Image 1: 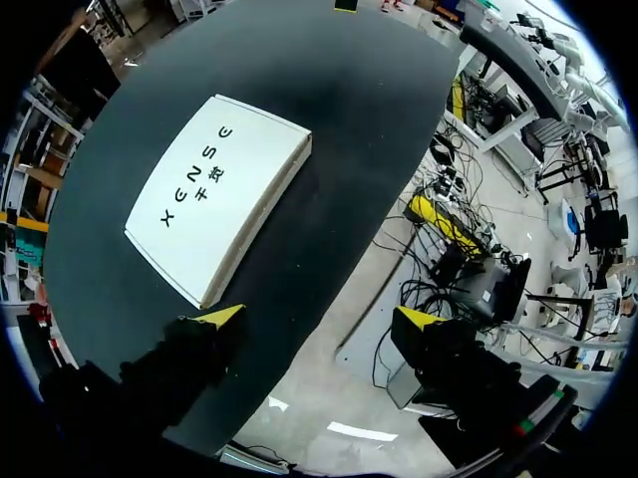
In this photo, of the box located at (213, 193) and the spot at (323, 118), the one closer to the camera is the box located at (213, 193).
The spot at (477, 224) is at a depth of 103.0cm.
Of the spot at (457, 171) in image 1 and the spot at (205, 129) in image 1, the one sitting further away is the spot at (457, 171) in image 1.
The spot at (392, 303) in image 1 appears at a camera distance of 86.7cm.
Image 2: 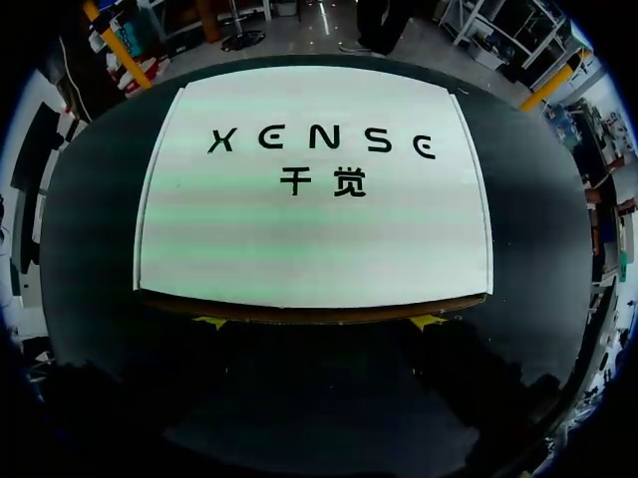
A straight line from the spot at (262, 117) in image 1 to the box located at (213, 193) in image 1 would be 9.3cm long.
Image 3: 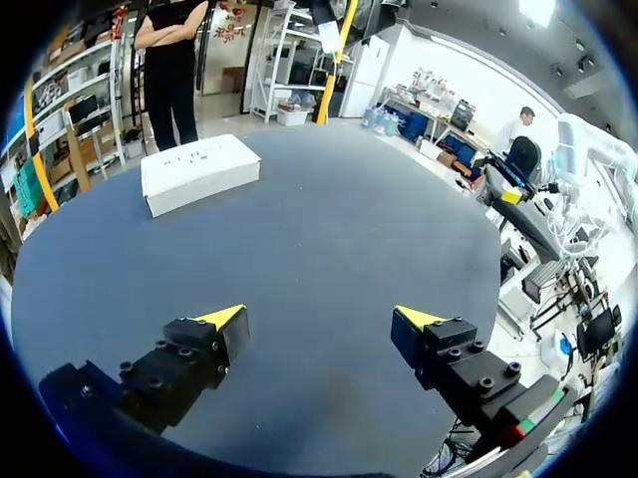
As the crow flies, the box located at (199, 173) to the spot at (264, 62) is 329.3cm.
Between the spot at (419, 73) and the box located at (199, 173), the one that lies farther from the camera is the spot at (419, 73).
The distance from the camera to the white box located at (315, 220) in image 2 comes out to 7.6cm.
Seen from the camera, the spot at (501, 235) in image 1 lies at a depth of 105.4cm.
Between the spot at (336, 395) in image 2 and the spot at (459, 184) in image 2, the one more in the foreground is the spot at (459, 184) in image 2.
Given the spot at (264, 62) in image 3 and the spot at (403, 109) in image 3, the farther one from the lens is the spot at (403, 109) in image 3.
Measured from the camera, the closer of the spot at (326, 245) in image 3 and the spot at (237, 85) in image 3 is the spot at (326, 245) in image 3.
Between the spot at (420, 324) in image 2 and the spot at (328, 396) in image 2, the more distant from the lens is the spot at (328, 396) in image 2.
